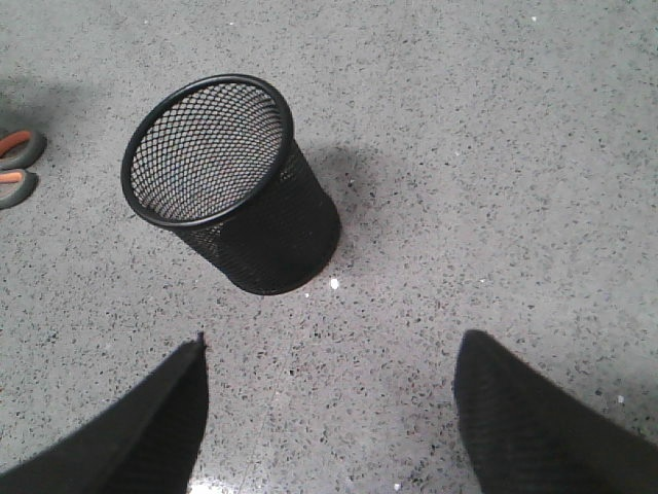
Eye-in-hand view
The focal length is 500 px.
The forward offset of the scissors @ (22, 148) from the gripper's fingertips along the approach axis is 335 millimetres.
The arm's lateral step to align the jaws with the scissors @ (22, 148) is 260 millimetres to the left.
